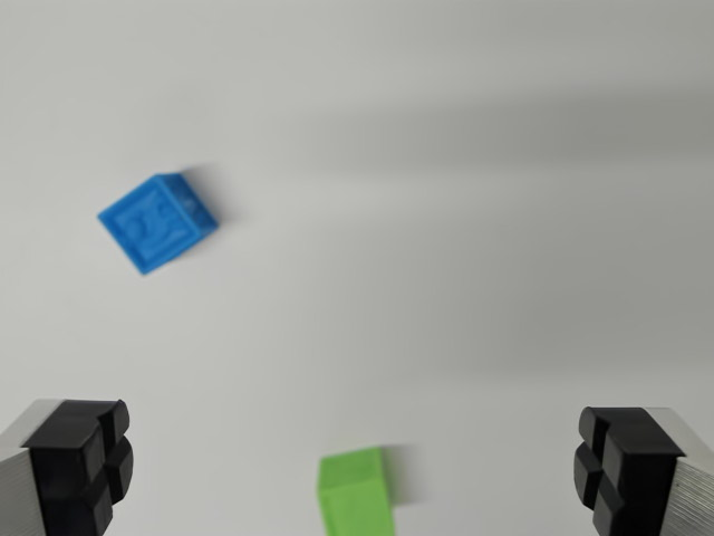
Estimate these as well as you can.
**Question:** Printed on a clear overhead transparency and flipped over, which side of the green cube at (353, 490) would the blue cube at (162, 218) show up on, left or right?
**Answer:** right

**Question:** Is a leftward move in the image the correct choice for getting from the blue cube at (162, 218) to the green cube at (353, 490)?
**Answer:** no

